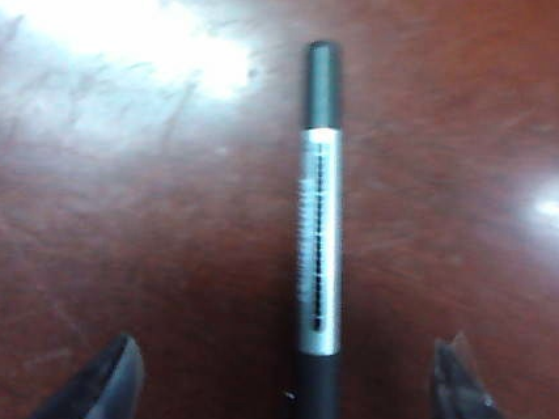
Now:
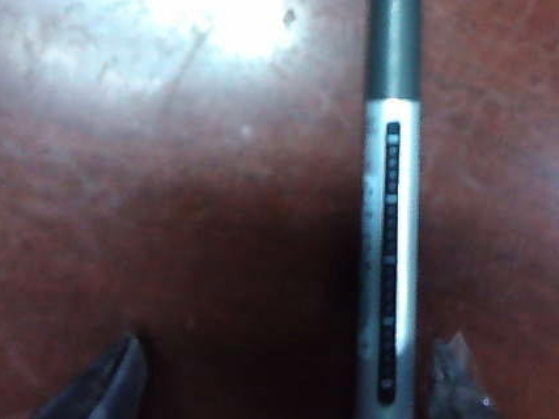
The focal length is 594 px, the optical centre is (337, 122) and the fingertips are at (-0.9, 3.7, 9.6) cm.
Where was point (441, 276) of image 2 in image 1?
[359, 249]
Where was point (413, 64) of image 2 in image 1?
[334, 106]
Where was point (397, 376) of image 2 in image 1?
[327, 313]
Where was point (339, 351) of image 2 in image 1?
[286, 300]
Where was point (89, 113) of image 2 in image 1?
[114, 139]
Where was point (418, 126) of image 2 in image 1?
[340, 146]
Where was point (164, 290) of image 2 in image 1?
[164, 260]
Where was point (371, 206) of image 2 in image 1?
[306, 199]
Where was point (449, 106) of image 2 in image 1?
[362, 133]
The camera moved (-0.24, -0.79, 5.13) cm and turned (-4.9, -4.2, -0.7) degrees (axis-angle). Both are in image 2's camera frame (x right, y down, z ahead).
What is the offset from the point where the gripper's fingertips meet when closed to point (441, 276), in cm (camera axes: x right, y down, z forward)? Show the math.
In image 1: (359, 249)
Lens distortion: small
Corrected for the turn = (359, 249) rotated by (4.9, 4.2, 0.7) degrees = (401, 198)
Shift in y = 198 − 276 = -78 px
Pixels from centre = 198 − 122 = 76 px
Depth = (focal length × move down − pixels from centre × move ahead) / shift = (594 × (-0.79) − 76 × 5.13) / (-78) = (-469.26 − 389.88) / (-78) = -859.14 / (-78) = 11.0 cm
Right of the camera = (x − centre x) × depth / focal length = (441 − 337) × 11.0 / 594 = 1.9 cm
Down from the camera = (y − centre y) × depth / focal length = (276 − 122) × 11.0 / 594 = 2.9 cm
From the fingertips = (right, down, depth) − fingertips = (1.9, 2.9, 11.0) − (-0.9, 3.7, 9.6) = (2.8, -0.8, 1.4) cm
Between the fingers? no
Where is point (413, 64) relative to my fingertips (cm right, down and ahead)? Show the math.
In image 1: (334, 106)
Lens distortion: small
Corrected for the turn = (334, 106) rotated by (4.9, 4.2, 0.7) degrees = (378, 55)
Shift in x = 378 − 413 = -35 px
Pixels from centre = 378 − 337 = 41 px
Depth = (focal length × move right − pixels from centre × move ahead) / shift = (594 × (-0.24) − 41 × 5.13) / (-35) = (-142.56 − 210.33) / (-35) = -352.89 / (-35) = 10.1 cm
Right of the camera = (x − centre x) × depth / focal length = (413 − 337) × 10.1 / 594 = 1.3 cm
Down from the camera = (y − centre y) × depth / focal length = (64 − 122) × 10.1 / 594 = -1.0 cm
From the fingertips = (right, down, depth) − fingertips = (1.3, -1.0, 10.1) − (-0.9, 3.7, 9.6) = (2.2, -4.7, 0.5) cm
Between the fingers? no
